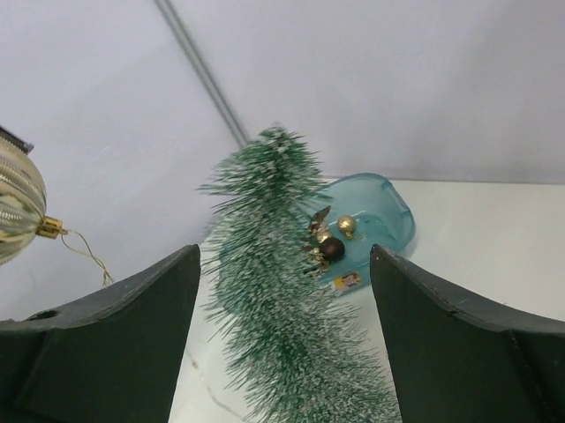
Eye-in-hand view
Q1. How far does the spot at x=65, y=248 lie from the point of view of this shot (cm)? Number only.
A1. 74.0

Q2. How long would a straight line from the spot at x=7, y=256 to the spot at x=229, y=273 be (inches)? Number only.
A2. 4.7

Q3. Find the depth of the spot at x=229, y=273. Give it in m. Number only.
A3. 0.231

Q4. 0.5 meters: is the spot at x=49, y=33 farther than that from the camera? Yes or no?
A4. yes

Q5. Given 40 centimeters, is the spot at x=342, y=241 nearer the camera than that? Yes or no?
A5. no

